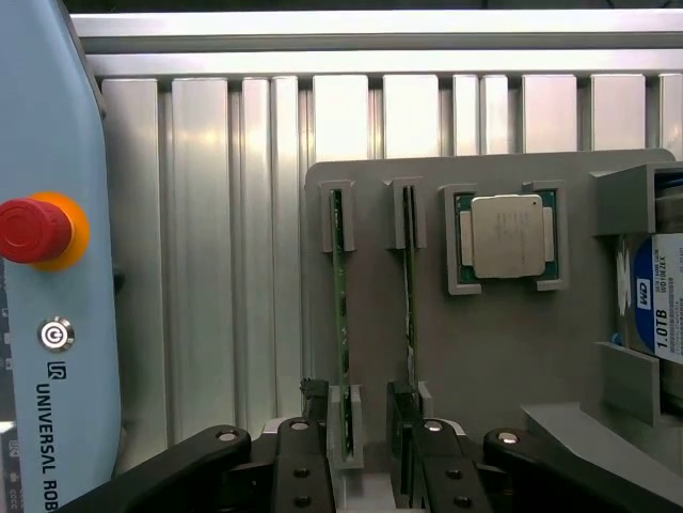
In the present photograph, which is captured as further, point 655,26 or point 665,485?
point 655,26

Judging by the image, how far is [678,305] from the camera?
187 millimetres

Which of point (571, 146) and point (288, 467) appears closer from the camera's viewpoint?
point (288, 467)

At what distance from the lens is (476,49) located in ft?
0.788

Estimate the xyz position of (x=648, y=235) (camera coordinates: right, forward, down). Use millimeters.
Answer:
(150, 203, -13)

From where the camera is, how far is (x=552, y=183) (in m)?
0.220

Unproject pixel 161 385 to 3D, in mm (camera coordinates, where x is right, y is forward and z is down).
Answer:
(-100, 234, 69)

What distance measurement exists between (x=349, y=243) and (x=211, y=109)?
110mm

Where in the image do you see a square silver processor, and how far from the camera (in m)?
(508,238), 0.218 m

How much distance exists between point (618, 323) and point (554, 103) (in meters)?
0.128

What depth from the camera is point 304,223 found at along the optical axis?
0.775ft

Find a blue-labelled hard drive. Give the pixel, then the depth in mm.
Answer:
[654, 310], 200 mm

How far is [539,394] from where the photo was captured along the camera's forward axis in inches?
9.21

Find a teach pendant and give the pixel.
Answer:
(43,321)

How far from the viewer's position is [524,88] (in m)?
0.237

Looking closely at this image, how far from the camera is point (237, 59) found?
23.4 centimetres

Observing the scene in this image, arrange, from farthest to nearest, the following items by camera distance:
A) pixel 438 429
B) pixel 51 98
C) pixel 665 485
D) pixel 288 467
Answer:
pixel 51 98, pixel 665 485, pixel 438 429, pixel 288 467

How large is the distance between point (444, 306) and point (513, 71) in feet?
0.456

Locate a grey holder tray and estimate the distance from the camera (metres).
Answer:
[480,353], 0.233 metres

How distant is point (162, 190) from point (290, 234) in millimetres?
76

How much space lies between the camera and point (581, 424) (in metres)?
0.213
